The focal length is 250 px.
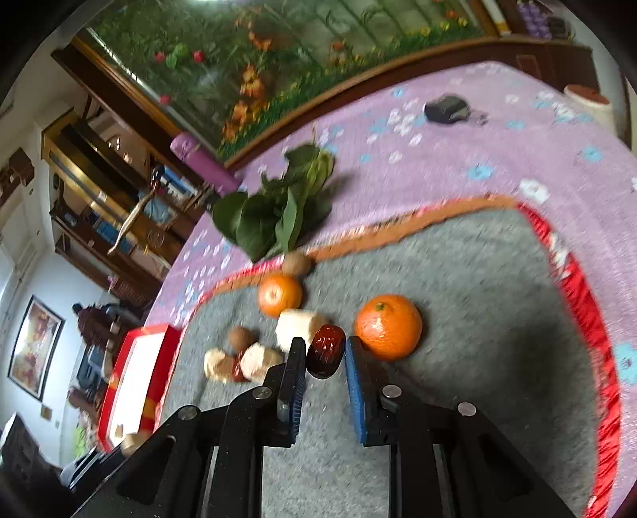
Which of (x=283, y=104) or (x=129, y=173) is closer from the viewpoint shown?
(x=283, y=104)

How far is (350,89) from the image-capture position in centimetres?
88.4

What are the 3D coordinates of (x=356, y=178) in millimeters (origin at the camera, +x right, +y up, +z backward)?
(42, 123, -266)

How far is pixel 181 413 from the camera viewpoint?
6.3 cm

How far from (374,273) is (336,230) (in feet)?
0.225

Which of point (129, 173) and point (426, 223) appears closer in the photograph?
point (426, 223)

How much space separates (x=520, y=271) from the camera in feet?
0.336

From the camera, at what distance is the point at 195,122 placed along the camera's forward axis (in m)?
1.150

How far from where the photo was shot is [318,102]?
0.964 m

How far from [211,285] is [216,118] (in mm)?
1356

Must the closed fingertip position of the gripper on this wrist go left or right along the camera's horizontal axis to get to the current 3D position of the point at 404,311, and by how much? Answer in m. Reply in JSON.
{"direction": "right", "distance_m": 0.040}

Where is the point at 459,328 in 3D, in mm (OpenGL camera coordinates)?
(73, -23, -114)

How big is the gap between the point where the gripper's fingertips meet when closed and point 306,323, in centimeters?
2.5

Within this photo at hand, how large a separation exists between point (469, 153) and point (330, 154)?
204 mm

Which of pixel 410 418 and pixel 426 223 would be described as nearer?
pixel 410 418

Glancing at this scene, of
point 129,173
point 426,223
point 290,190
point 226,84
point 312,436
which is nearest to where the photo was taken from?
point 312,436

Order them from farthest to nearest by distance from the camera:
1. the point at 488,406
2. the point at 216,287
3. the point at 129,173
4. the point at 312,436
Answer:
the point at 129,173, the point at 216,287, the point at 312,436, the point at 488,406

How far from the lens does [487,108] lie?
0.636ft

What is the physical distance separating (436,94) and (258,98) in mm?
1130

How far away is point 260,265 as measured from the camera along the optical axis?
25.8cm

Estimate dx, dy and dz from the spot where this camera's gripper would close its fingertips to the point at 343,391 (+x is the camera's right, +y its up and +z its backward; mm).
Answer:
(12, -27, -7)

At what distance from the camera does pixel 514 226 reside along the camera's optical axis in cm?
10.8

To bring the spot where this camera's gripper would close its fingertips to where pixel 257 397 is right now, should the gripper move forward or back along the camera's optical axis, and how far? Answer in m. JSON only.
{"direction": "back", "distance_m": 0.054}

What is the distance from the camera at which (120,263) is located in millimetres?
2899

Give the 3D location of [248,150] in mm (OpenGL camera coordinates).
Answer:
(-415, 770, -1227)

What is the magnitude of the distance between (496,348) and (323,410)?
0.341 ft

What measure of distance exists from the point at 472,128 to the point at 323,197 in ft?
0.655
